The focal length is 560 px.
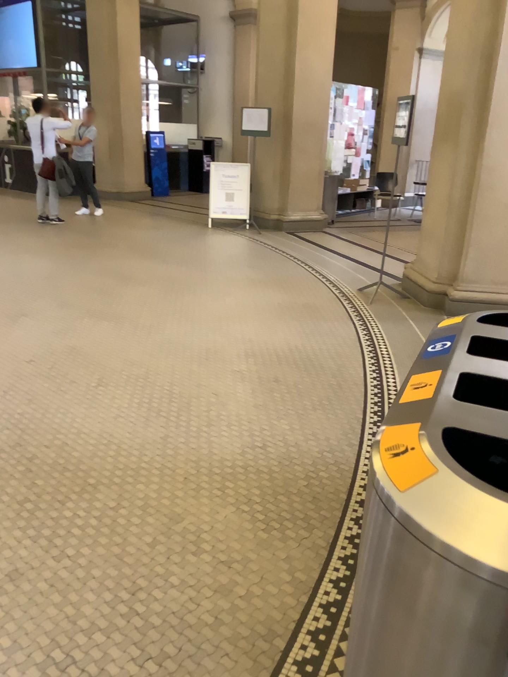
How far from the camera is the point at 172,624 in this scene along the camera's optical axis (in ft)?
5.88

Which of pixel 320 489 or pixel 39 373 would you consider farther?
pixel 39 373

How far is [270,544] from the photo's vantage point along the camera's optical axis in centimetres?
216

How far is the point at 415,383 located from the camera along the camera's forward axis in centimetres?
116

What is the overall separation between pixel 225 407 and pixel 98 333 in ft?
5.00

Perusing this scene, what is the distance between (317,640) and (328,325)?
9.94 ft

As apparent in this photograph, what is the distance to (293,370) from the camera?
3721mm

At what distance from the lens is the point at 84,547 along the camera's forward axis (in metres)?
2.10

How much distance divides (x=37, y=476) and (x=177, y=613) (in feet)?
3.38

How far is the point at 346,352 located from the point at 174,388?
1.34m

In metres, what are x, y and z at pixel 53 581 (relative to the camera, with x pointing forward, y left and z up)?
(1.94, 0.70, -0.85)

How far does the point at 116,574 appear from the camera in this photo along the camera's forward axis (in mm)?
1982

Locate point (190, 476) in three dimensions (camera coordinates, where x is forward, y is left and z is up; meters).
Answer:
(2.57, 0.30, -0.64)

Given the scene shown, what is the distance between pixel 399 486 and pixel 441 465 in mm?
79

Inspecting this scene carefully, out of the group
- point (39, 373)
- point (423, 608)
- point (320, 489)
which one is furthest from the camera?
point (39, 373)

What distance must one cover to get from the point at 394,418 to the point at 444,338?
0.47 meters

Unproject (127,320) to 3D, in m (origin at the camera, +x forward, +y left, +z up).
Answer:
(4.55, 1.04, 0.13)

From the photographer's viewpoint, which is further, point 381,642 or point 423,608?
point 381,642

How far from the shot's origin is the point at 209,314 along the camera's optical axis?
4.73 m

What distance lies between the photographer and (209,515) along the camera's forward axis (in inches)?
91.0

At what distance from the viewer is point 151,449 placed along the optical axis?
276 centimetres

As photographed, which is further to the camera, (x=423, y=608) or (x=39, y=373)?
(x=39, y=373)

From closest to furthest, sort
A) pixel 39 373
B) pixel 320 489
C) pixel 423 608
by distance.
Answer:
pixel 423 608 → pixel 320 489 → pixel 39 373
